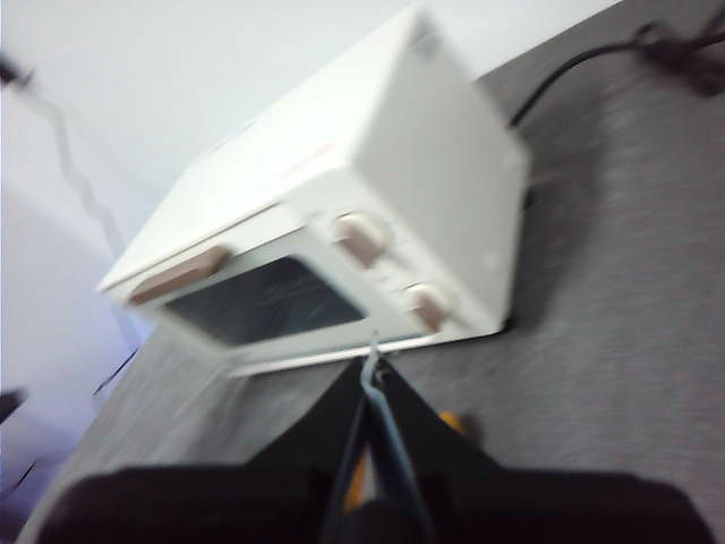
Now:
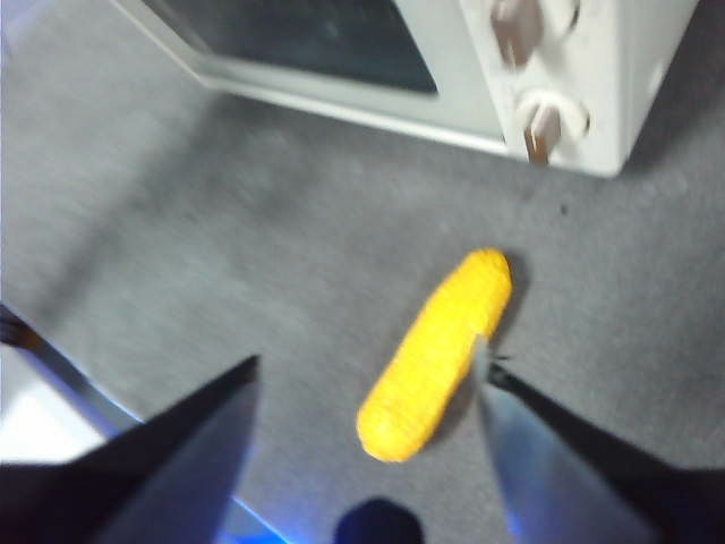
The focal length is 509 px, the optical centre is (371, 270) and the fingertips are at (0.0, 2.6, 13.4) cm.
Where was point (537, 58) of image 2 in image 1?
[390, 263]
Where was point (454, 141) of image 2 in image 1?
[397, 348]
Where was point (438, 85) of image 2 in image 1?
[367, 311]
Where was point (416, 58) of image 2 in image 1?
[342, 297]
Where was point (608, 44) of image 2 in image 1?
[417, 240]
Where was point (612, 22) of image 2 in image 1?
[406, 225]
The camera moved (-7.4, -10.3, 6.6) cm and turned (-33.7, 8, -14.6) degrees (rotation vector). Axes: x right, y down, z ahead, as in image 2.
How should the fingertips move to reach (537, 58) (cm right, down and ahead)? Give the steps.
Match in image 1: (390, 263)
Lens distortion: small
Without the rotation = (390, 263) rotated by (33.7, -8, 14.6) degrees = (360, -81)
Disparity in x = 360 - 537 = -177 px
Pixels from centre = 360 - 371 = -11 px
Depth = (focal length × move right - pixels from centre × move ahead) / disparity = (509 × (-7.4) - (-11) × 6.6) / (-177) = (-3766.6 - (-72.6)) / (-177) = -3694 / (-177) = 20.9 cm
Right of the camera = (x - centre x) × depth / focal length = (537 - 371) × 20.9 / 509 = 6.8 cm
Down from the camera = (y - centre y) × depth / focal length = (58 - 270) × 20.9 / 509 = -8.7 cm
From the fingertips = (right, down, depth) - fingertips = (6.8, -8.7, 20.9) - (0.0, 2.6, 13.4) = (6.8, -11.3, 7.5) cm
If I closed now, would that point be between the fingertips? no
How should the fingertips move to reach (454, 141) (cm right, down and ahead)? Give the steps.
Match in image 1: (397, 348)
Lens distortion: small
Without the rotation = (397, 348) rotated by (33.7, -8, 14.6) degrees = (343, 30)
Disparity in x = 343 - 454 = -111 px
Pixels from centre = 343 - 371 = -28 px
Depth = (focal length × move right - pixels from centre × move ahead) / disparity = (509 × (-7.4) - (-28) × 6.6) / (-111) = (-3766.6 - (-184.8)) / (-111) = -3581.8 / (-111) = 32.3 cm
Right of the camera = (x - centre x) × depth / focal length = (454 - 371) × 32.3 / 509 = 5.3 cm
Down from the camera = (y - centre y) × depth / focal length = (141 - 270) × 32.3 / 509 = -8.2 cm
From the fingertips = (right, down, depth) - fingertips = (5.3, -8.2, 32.3) - (0.0, 2.6, 13.4) = (5.3, -10.8, 18.9) cm
If I closed now, would that point be between the fingertips? no
